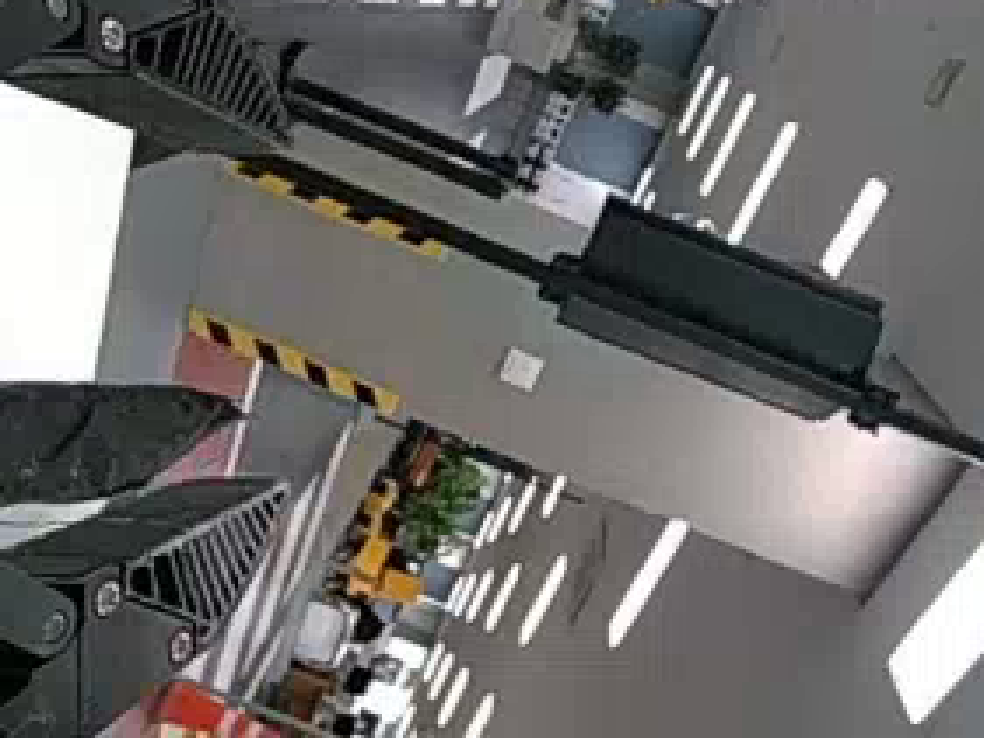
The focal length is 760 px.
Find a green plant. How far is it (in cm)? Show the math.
Position in the image: (428, 512)
Opposite edges: (406, 545), (472, 463)
Size in the image = √((472 - 406)² + (545 - 463)²) = 105 px
Physical size ≈ 141.7 cm
Distance from the camera = focal length · physical size / size in the image = 760 · 141.7 / 105 = 1025.6 cm
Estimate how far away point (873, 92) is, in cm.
490.9
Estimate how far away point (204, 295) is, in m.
2.578
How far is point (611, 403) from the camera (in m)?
2.597
